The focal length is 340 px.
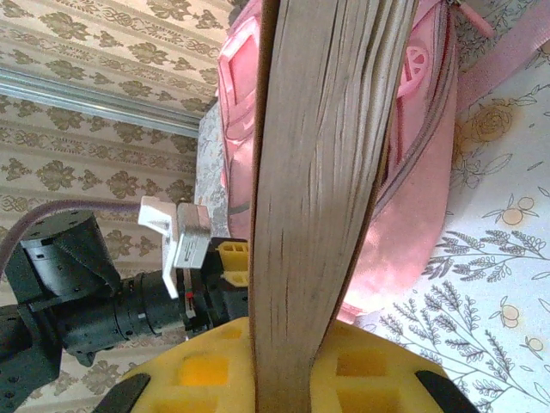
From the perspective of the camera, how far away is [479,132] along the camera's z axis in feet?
0.774

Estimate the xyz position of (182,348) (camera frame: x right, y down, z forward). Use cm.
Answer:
(-2.1, 3.1, 7.3)

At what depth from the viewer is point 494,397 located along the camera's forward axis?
0.209 meters

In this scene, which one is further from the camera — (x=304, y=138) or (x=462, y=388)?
(x=462, y=388)

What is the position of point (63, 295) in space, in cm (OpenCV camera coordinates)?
(-17.0, 7.1, 26.3)

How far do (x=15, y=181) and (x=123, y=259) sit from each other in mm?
267

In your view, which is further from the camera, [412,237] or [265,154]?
[412,237]

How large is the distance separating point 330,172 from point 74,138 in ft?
2.781

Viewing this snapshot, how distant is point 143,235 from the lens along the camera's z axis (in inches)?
31.43

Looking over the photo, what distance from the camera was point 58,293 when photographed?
0.262m

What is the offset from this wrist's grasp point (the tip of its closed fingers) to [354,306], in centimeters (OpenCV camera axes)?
(6.6, 5.2, 19.8)

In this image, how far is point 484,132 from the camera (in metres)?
0.234

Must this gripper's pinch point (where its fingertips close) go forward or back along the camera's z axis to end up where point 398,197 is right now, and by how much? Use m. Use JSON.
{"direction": "forward", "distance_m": 0.136}

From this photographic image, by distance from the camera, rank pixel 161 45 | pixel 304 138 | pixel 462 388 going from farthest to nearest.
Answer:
1. pixel 161 45
2. pixel 462 388
3. pixel 304 138

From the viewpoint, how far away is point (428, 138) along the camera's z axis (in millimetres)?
228

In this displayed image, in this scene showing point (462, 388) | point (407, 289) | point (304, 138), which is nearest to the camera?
point (304, 138)

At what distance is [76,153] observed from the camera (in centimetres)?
75.0

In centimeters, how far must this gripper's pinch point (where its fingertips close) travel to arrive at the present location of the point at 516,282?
18.6

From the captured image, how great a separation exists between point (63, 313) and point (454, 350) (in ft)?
1.007

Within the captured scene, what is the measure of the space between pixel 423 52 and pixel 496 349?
208mm

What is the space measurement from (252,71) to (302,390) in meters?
0.430

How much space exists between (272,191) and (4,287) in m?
0.803

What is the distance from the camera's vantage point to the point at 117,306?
28.5 cm

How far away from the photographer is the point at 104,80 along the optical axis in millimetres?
715

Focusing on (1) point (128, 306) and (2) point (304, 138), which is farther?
(1) point (128, 306)

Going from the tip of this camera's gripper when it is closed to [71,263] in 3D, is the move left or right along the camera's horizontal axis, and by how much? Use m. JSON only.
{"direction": "left", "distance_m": 0.162}

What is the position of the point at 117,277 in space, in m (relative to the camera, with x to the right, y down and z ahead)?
(-0.141, 0.063, 0.293)
